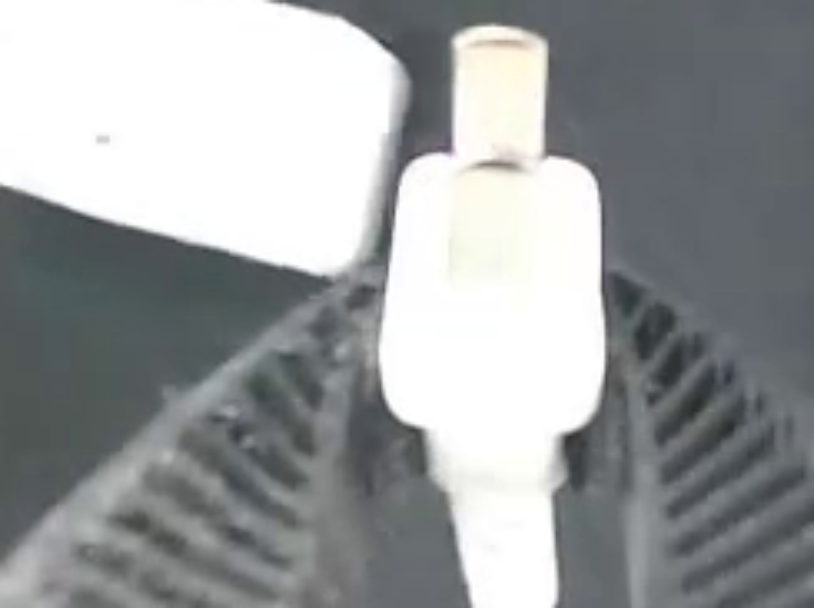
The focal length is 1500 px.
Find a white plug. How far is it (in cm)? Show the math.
Position in the image: (493, 347)
Endpoints: (383, 328), (603, 328)
Span in the image = 603 − 383 = 220 px
True span ≈ 1.7 cm
Distance = focal length × true span ÷ span in the image = 1500 × 1.7 ÷ 220 = 11.6 cm
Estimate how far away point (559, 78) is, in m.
0.205
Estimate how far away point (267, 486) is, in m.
0.098
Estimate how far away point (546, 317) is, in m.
0.115
